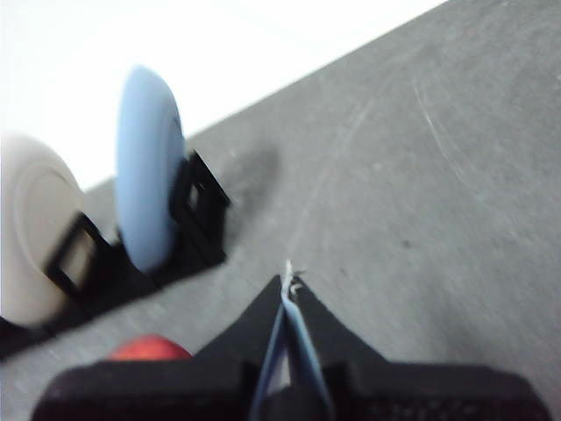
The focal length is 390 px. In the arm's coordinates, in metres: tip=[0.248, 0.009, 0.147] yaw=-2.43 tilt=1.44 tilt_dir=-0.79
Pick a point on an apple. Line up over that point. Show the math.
Apple: at (150, 350)
Spot straight below the gripper: below the image
Offset right in the image ≈ -0.126 m
Offset up in the image ≈ 0.070 m
Image right, in the arm's axes = (cos(yaw), sin(yaw)) = (cos(-2.43), sin(-2.43)) = (-0.757, -0.653)
Image up, in the arm's axes = (-sin(yaw), cos(yaw)) = (0.653, -0.757)
Move = offset right * image right + offset up * image up = -0.126 * (-0.757, -0.653) + 0.070 * (0.653, -0.757) = (0.141, 0.029) m
New position = tip + move = (0.248, 0.009) + (0.141, 0.029) = (0.389, 0.038) m
Length of the move = sqrt(0.141^2 + 0.029^2) = 0.144 m
Lined up before moving (within 0.02 m)? 0.144 >= 0.02, so no
